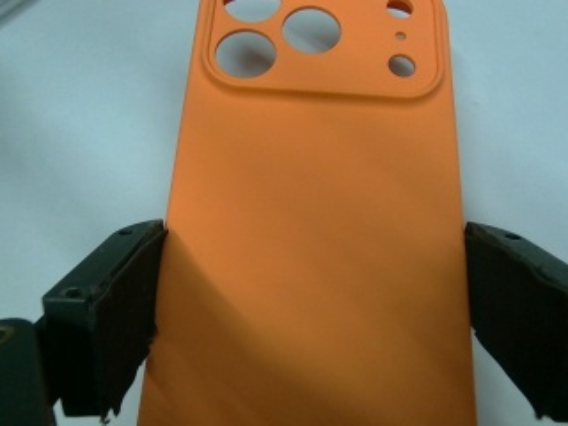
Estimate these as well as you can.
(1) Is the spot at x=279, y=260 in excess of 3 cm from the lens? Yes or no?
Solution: yes
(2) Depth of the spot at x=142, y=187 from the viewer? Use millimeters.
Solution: 129 mm
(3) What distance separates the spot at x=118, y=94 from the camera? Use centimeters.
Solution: 14.1 cm
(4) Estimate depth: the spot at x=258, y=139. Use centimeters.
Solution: 9.1 cm
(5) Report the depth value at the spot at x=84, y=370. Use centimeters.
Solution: 6.0 cm
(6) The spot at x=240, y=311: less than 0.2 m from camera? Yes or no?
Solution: yes
